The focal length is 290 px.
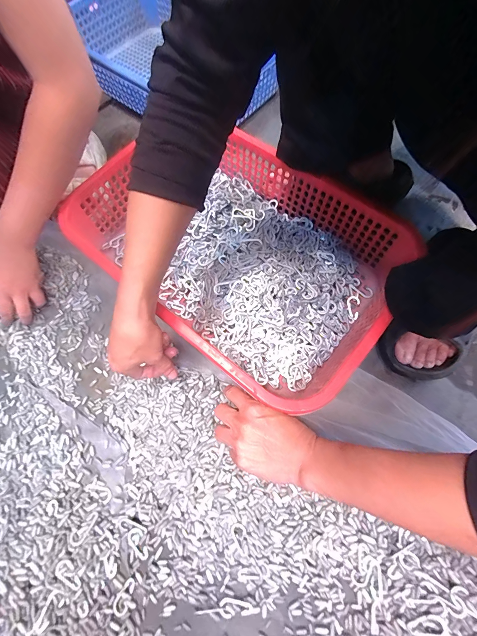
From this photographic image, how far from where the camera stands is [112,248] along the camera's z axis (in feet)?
1.669

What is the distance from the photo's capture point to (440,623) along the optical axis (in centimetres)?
28.8

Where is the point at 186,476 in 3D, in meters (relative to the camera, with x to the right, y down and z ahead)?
(-0.061, 0.188, 0.344)

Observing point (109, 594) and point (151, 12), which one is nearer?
point (109, 594)

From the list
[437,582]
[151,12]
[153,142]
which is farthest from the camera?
[151,12]

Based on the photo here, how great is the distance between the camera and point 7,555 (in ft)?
1.123

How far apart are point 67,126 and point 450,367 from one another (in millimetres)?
574

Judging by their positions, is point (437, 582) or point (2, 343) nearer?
point (437, 582)

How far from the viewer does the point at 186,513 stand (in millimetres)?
351

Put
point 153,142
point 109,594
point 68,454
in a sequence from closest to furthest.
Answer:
point 153,142 → point 109,594 → point 68,454

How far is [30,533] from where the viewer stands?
1.134 feet

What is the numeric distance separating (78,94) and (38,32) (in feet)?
0.187

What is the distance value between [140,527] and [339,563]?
24.2cm

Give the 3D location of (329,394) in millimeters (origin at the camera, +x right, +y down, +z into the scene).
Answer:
(98, 83, 313)

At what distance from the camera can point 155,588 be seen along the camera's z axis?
338 millimetres

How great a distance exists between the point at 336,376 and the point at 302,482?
113 mm

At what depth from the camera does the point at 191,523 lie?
35.0 centimetres

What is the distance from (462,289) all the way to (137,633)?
0.510 m

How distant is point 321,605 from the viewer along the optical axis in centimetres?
32.6

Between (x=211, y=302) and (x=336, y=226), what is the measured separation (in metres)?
0.230

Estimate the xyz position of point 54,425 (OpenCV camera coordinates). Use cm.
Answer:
(-26.0, 15.3, 41.1)

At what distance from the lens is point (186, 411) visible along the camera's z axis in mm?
366

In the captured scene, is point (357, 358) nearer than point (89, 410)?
Yes
